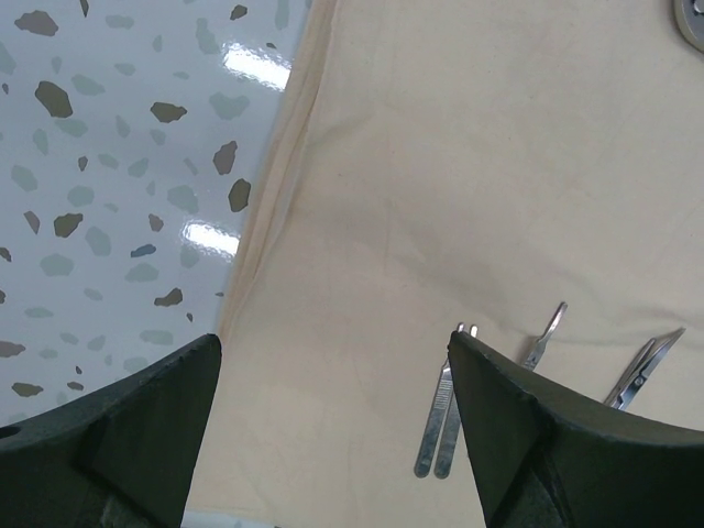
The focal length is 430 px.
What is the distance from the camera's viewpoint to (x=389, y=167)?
0.841ft

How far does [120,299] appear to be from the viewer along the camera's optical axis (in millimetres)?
271

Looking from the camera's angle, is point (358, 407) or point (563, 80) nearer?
point (563, 80)

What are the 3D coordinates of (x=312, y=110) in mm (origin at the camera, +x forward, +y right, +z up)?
(245, -27, 90)

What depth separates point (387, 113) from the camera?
0.813 feet

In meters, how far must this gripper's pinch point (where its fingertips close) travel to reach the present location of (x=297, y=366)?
0.152

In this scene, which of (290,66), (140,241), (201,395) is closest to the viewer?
(201,395)

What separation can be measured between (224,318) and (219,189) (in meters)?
0.083

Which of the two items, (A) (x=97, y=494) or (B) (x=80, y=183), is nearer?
(A) (x=97, y=494)

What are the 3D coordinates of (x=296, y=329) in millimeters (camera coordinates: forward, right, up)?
(282, -41, -41)

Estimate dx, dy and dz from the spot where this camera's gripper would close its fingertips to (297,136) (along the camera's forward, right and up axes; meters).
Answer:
(0.101, -0.028, 0.100)

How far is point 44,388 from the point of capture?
284 mm

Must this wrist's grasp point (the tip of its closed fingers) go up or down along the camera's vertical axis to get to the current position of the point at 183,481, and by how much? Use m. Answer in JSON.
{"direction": "down", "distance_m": 0.033}

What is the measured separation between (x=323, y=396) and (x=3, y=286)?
0.702 feet

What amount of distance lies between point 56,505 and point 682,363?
1.213ft

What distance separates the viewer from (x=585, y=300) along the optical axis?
0.941ft

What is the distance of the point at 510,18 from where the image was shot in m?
0.237

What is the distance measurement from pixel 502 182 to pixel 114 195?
0.233 meters

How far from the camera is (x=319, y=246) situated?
0.268m

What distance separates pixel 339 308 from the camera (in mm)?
280

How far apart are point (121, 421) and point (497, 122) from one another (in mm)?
242

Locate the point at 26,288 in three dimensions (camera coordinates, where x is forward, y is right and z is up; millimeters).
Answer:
(265, -208, -13)

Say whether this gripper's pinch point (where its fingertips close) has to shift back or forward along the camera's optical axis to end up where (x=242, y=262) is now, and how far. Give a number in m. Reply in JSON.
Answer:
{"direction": "forward", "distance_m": 0.120}

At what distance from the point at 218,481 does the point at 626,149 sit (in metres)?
0.356

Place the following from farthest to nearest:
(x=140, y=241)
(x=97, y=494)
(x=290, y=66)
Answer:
(x=140, y=241), (x=290, y=66), (x=97, y=494)

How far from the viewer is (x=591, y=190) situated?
26.7 centimetres

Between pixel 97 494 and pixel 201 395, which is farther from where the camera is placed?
pixel 201 395
